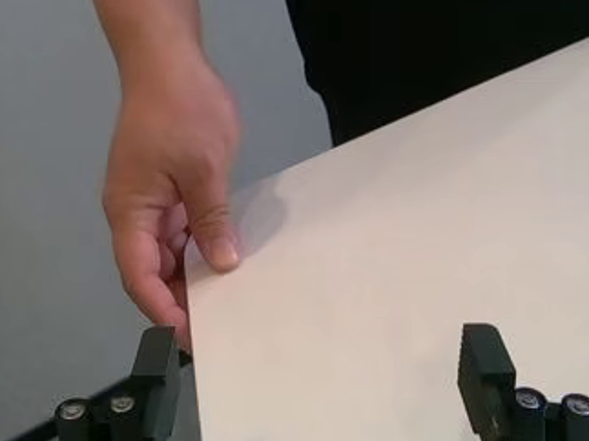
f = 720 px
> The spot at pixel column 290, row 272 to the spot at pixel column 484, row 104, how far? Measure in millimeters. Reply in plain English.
The estimated distance from the spot at pixel column 484, row 104 to the spot at pixel column 290, row 272 is 153mm.
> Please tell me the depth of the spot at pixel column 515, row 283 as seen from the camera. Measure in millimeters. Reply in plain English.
The z-distance from the camera to the spot at pixel column 515, row 283 is 278mm.
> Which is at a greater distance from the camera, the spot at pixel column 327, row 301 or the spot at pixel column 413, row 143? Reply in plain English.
Given the spot at pixel column 327, row 301 and the spot at pixel column 413, row 143, the farther one from the lens is the spot at pixel column 413, row 143.
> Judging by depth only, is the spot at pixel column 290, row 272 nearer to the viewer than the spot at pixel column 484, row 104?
Yes.
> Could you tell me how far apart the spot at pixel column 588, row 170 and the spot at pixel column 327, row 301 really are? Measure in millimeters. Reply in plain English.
A straight line from the spot at pixel column 588, row 170 to the spot at pixel column 327, row 301 would be 128mm long.
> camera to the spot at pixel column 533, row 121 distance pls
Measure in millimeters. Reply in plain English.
The photo places the spot at pixel column 533, row 121 at a depth of 370mm.
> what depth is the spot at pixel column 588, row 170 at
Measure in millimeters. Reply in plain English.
In this image, the depth of the spot at pixel column 588, row 170 is roughly 316mm.
